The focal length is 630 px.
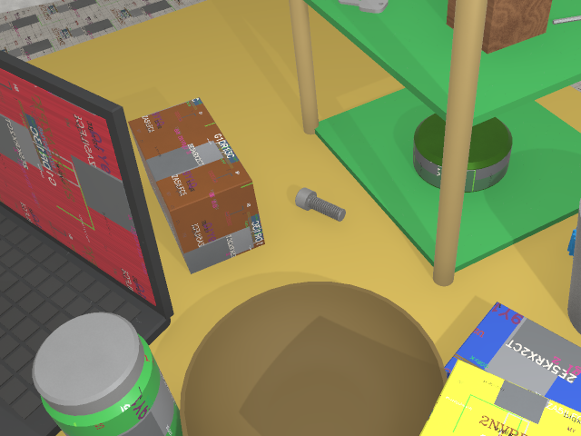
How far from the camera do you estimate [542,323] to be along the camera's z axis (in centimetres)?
46.6

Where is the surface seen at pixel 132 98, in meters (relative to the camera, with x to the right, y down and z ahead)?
(-0.182, -0.138, 0.732)

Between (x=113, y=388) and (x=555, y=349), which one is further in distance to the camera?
(x=555, y=349)

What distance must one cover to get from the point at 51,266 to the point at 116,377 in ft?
0.787

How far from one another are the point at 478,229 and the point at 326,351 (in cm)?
17.1

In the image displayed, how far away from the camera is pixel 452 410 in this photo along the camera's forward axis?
0.288m

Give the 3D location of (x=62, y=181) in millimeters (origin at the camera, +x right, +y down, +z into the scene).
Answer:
(-171, -27, 474)

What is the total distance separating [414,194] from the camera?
56.4 cm

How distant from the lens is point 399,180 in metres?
0.579

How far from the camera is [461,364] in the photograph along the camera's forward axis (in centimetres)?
30.3

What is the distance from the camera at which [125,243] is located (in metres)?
0.462

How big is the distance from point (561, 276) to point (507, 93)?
16.6 cm

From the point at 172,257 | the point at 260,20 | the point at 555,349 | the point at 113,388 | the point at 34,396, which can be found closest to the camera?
the point at 113,388

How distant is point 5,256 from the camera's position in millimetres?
556

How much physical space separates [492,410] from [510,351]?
0.490ft

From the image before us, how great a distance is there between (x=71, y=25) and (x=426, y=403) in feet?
8.695

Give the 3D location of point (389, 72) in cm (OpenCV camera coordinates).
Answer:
(7.1, -10.4, 45.2)

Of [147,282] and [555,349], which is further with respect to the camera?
[147,282]

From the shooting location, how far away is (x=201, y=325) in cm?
49.8

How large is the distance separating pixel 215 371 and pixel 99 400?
120 millimetres

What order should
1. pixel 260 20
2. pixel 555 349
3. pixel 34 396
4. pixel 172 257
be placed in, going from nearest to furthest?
pixel 555 349
pixel 34 396
pixel 172 257
pixel 260 20

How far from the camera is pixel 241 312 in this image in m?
0.453

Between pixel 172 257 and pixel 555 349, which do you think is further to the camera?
pixel 172 257
